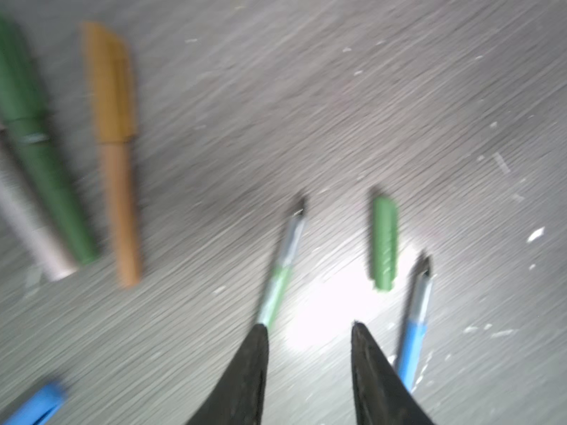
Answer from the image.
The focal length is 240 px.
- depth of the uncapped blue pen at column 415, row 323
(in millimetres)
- Depth: 158 millimetres.
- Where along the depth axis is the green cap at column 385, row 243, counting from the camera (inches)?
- 5.8 inches.
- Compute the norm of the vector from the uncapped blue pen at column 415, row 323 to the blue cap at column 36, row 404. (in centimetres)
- About 24.8 centimetres, straight-line.
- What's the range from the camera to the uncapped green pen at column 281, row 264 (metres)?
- The depth is 0.158 metres.
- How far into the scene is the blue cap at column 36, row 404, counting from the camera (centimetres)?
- I'd say 17.1 centimetres.
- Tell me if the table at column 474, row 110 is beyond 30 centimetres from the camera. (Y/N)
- N.
